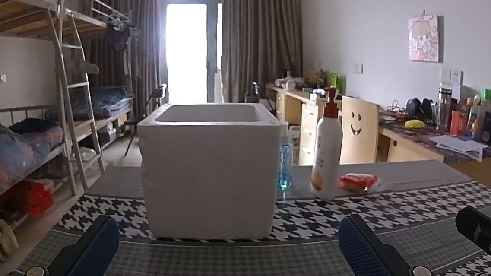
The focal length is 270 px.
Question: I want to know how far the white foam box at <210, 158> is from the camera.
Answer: Somewhere near 30.7 centimetres.

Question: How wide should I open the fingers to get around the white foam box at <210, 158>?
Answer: 16.4 centimetres wide.

